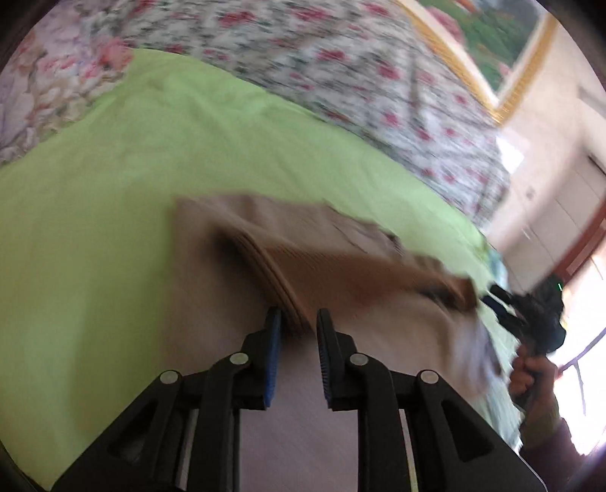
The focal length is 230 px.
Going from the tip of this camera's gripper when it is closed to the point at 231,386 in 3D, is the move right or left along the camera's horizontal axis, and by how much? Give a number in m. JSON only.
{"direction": "left", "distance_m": 0.021}

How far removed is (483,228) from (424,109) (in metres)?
0.634

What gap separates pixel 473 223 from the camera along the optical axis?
2.265ft

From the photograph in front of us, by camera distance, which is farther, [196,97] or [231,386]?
[196,97]

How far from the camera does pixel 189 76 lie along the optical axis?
246 millimetres

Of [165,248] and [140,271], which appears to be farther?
[165,248]

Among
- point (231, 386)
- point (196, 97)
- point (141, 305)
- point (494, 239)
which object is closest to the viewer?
point (231, 386)

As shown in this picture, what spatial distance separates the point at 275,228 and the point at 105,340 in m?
0.169

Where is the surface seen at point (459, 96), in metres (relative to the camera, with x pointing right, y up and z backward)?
(0.422, 0.413, -0.397)

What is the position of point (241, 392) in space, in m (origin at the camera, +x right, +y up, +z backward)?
(-0.019, -0.045, -0.066)

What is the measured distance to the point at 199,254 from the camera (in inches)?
6.14

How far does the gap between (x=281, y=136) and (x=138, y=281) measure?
30.3cm

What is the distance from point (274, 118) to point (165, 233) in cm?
27.4

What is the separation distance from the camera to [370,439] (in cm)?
4.3

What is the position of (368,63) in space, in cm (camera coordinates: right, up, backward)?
(12.1, 33.1, -29.2)

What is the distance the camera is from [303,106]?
13.88 inches

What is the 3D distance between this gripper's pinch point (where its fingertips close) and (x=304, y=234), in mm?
123

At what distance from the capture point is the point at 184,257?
0.153 m

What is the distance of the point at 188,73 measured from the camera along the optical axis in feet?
0.797

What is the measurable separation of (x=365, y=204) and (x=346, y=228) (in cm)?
11.9

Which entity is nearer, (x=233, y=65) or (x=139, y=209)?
(x=139, y=209)

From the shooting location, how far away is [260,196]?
231 mm

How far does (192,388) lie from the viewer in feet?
0.216

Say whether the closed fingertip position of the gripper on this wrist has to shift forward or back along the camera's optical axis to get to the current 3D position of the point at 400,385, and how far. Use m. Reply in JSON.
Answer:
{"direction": "back", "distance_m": 0.063}

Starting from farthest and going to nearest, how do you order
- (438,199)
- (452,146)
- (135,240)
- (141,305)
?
(438,199)
(452,146)
(135,240)
(141,305)

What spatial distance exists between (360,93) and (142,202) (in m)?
0.380

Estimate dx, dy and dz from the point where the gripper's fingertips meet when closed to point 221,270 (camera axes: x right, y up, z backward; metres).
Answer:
(-0.053, 0.024, -0.023)
